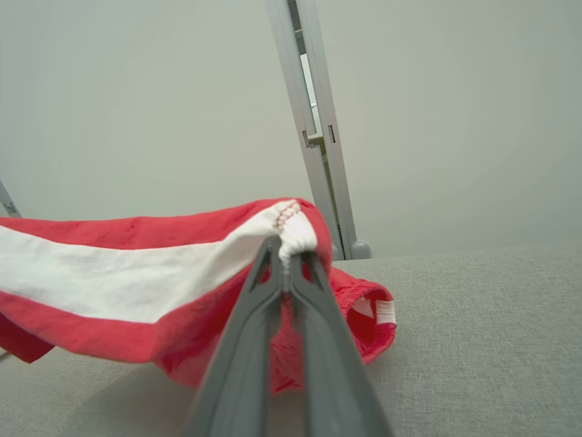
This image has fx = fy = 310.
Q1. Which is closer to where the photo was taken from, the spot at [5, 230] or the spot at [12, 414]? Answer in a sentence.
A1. It's the spot at [5, 230].

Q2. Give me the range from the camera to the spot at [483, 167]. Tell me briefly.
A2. Estimated at 57.3 centimetres.

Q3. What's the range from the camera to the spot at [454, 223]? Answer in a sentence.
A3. I'd say 62.9 centimetres.

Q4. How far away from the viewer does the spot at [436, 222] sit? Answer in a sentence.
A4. The spot at [436, 222] sits about 63.9 centimetres away.

